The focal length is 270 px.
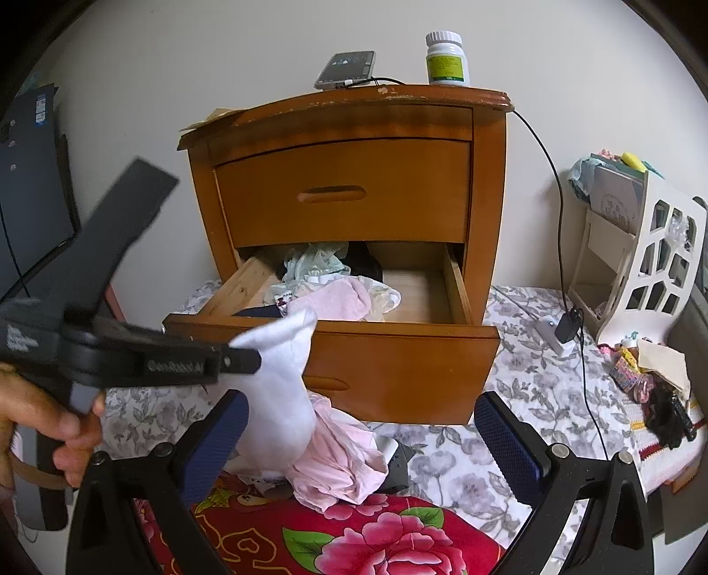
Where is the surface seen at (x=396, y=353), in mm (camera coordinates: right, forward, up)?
(34, 240, -37)

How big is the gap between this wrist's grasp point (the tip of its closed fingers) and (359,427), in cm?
21.5

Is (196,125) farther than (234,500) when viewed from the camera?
Yes

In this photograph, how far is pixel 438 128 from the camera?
0.895 feet

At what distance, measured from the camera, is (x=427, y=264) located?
508 mm

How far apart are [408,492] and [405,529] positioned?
0.165 meters

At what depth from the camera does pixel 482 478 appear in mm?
332

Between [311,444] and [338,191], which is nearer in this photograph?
[311,444]

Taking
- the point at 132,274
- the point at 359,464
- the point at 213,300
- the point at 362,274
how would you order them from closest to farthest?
1. the point at 359,464
2. the point at 213,300
3. the point at 362,274
4. the point at 132,274

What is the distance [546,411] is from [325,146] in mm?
581

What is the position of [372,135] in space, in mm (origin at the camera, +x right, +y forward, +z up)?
(18, 294, 226)

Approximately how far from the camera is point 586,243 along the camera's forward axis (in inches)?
23.50

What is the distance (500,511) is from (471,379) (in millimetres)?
252

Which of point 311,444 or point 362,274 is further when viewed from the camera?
point 362,274

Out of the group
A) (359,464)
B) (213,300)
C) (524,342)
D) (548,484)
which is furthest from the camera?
(524,342)

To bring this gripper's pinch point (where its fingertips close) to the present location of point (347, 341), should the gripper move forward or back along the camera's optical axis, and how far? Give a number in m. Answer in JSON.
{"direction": "forward", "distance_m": 0.111}

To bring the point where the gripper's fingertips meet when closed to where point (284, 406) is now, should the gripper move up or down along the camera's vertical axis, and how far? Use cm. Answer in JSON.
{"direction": "down", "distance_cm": 4.0}

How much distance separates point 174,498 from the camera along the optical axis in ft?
0.147

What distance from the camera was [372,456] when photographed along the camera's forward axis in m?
0.271

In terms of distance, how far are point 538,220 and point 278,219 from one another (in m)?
0.704

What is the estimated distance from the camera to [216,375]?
0.403ft

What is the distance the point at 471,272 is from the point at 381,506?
1.097 feet

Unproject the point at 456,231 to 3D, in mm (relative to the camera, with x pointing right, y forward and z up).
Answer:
(139, 356, 114)

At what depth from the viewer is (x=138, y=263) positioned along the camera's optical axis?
39.78 inches

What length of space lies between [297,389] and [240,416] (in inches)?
4.26

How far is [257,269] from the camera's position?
483mm

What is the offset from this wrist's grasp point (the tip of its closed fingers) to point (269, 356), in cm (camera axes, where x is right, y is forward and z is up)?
(-6.9, 6.8, 0.2)
